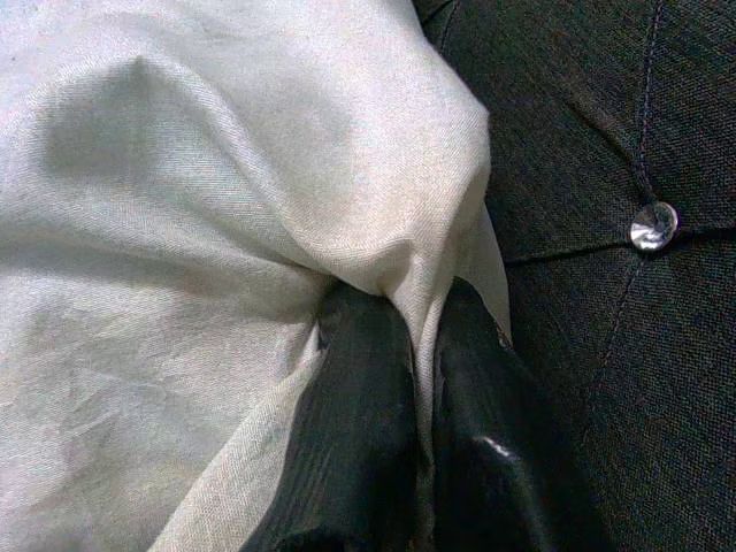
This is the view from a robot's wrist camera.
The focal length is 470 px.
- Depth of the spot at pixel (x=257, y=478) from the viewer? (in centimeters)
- The depth is 7.4 cm.
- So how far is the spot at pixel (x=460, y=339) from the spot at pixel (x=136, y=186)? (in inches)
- 2.2 in
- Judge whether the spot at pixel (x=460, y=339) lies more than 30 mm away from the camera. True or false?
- True.
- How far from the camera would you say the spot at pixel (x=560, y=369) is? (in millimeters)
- About 207 mm.
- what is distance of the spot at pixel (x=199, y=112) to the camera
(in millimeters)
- Estimated at 70 mm.
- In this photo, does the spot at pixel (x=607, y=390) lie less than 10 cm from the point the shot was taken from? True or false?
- False.
